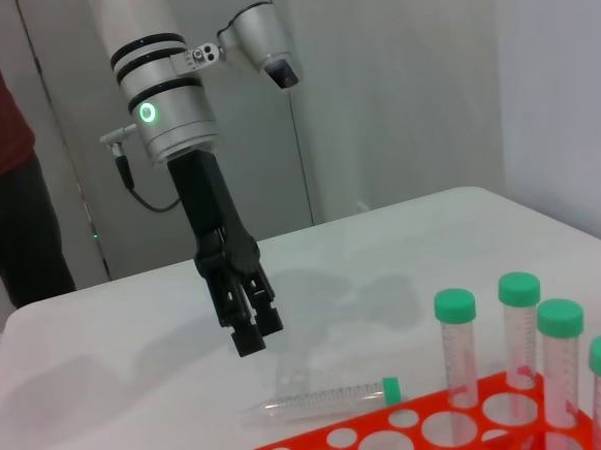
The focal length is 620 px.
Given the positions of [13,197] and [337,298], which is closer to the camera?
[337,298]

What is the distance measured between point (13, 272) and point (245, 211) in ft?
2.056

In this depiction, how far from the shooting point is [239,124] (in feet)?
5.168

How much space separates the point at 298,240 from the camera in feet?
2.760

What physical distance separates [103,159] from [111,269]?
305mm

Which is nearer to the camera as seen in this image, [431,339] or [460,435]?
[460,435]

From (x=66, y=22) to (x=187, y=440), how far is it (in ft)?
3.997

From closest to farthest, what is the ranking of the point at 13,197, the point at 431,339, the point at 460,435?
the point at 460,435 → the point at 431,339 → the point at 13,197

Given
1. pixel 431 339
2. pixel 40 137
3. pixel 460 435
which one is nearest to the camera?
pixel 460 435

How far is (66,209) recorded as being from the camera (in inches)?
63.23

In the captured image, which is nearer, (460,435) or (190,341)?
(460,435)

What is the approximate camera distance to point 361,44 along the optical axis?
1.149 m

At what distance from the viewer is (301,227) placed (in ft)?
5.647

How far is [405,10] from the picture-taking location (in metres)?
0.983

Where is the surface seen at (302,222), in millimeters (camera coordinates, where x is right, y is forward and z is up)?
(4, 1723, 7)

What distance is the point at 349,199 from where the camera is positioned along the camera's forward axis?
1.438m

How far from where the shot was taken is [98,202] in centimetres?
160.9

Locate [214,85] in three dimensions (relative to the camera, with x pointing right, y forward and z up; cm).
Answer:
(-21.1, 152.7, 34.2)

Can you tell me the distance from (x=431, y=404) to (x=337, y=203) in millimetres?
1105

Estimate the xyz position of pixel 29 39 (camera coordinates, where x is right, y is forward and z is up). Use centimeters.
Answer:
(-62.4, 144.9, 42.7)

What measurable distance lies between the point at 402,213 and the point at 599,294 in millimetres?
322

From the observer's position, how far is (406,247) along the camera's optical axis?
770 millimetres

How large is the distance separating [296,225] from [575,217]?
102.4 centimetres
